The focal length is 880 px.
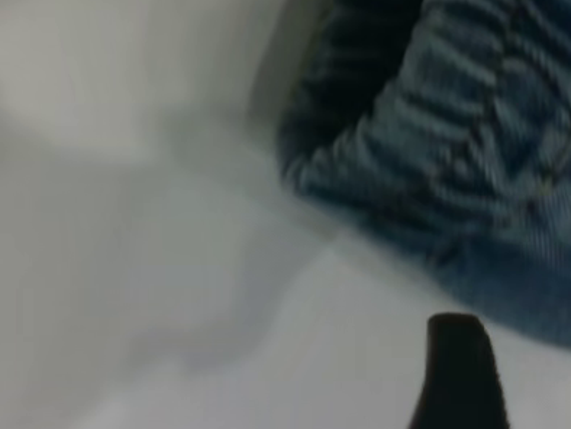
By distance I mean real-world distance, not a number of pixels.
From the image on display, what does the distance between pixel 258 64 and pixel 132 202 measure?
39 millimetres

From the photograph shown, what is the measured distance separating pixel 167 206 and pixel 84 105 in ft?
0.087

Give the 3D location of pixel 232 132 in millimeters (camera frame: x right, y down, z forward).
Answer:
(-11, -17, 188)

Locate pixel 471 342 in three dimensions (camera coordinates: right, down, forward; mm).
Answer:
(24, 17, 114)

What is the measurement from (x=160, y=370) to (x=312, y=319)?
0.037 metres

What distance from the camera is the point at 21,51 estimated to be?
6.47 inches

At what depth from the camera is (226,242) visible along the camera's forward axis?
0.192 meters

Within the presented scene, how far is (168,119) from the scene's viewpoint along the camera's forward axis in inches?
7.11

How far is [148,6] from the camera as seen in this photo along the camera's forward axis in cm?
17.4

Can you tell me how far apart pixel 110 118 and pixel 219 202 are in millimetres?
30

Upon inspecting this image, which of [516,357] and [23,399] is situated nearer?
[23,399]

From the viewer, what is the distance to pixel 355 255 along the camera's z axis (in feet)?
0.691

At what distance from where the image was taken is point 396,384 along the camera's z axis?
224mm

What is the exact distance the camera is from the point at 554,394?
0.836 feet

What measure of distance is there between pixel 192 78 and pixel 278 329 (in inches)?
2.40

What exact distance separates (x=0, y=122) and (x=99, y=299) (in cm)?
4.0

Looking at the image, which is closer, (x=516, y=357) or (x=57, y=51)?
(x=57, y=51)

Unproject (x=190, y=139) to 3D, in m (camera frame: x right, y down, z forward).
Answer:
(-0.019, -0.015, 0.184)

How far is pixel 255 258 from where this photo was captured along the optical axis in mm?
197

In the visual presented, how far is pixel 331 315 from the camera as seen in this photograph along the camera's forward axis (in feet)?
0.688
